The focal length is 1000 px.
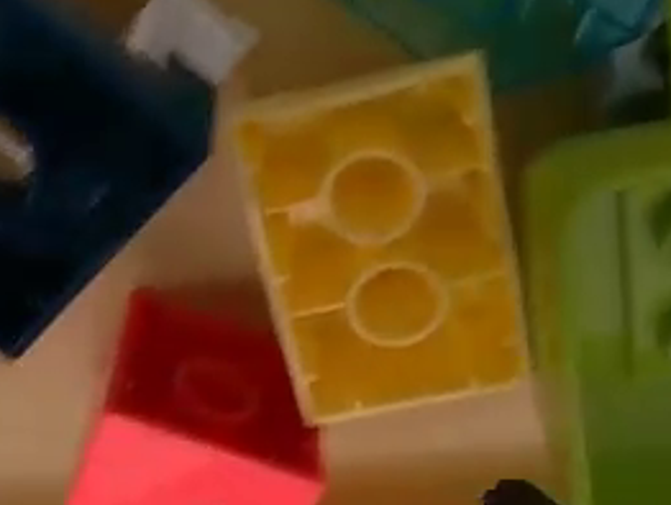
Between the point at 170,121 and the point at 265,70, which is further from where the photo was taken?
the point at 265,70

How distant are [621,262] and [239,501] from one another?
59 millimetres

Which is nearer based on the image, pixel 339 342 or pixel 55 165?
pixel 55 165

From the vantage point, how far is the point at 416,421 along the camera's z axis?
0.172 meters

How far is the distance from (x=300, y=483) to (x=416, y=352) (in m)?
0.024

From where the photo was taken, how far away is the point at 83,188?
10.1 centimetres

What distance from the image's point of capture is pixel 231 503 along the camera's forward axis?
0.456 feet

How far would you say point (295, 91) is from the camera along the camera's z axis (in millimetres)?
146

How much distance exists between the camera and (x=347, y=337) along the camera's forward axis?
13.6 centimetres

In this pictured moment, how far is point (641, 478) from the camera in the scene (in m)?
0.142

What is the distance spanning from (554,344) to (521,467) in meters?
0.047

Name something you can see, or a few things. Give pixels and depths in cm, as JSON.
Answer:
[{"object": "red block", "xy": [201, 442], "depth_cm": 13.5}, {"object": "small yellow two-stud block", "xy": [385, 237], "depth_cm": 12.9}]

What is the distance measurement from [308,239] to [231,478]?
3.4 cm

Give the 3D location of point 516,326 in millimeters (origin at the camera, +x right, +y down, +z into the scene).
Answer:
(23, 9, 136)

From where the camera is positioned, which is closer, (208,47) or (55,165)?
(55,165)

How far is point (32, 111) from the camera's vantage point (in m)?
0.099

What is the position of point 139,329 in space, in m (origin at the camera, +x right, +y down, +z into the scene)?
(-0.030, 0.012, 0.151)

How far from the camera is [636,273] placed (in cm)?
13.2
